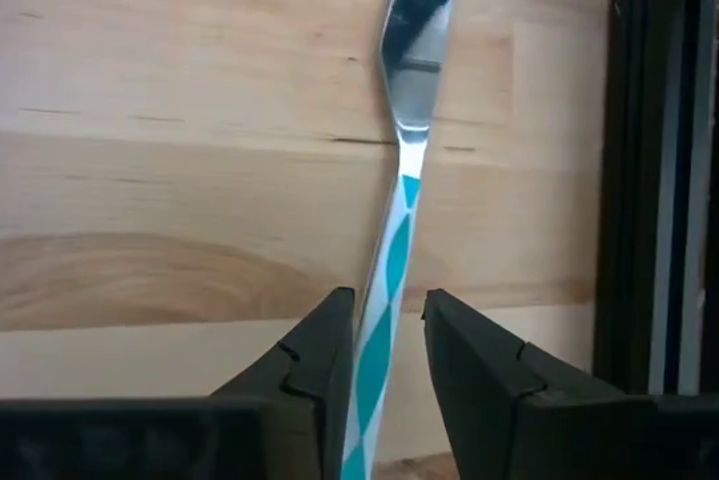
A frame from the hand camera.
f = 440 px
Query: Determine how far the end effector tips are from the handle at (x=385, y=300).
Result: 0.5 inches
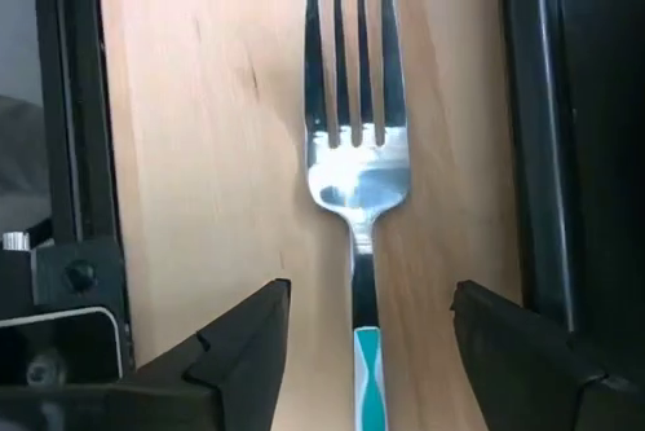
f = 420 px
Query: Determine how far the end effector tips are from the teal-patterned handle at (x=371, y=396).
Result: 0.9 inches
